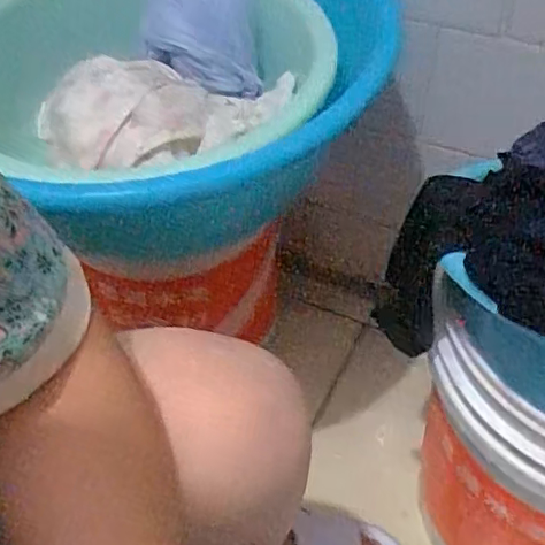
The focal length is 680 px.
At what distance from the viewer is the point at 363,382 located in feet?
3.035

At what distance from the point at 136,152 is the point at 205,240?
0.172 m

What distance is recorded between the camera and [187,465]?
1.228 ft

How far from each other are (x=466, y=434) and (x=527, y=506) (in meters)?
0.078

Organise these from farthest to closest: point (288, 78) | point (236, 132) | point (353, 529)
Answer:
point (353, 529) → point (288, 78) → point (236, 132)

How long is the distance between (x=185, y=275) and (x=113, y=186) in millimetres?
125

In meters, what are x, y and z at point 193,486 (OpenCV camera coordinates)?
(-0.042, 0.115, 0.367)

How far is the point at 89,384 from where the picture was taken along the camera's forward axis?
1.057 feet

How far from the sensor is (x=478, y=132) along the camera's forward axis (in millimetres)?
903

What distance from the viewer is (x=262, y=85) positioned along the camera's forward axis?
66.5 cm

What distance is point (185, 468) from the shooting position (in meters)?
0.373

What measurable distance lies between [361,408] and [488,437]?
368mm

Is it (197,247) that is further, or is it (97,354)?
(197,247)

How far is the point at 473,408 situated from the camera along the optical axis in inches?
21.93

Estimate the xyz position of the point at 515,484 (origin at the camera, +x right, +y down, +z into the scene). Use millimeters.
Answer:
(197, 171, 557)

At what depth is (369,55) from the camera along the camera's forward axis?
0.780 m

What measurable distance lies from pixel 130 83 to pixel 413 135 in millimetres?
354

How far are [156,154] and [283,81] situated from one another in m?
0.159

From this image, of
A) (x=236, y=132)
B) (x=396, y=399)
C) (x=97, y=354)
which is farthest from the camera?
(x=396, y=399)

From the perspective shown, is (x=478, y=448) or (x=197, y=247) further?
(x=197, y=247)

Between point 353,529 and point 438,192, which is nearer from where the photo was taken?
point 438,192

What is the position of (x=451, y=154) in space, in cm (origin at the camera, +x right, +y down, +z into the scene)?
(21.1, -13.9, 80.0)

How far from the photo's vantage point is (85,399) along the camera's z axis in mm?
319
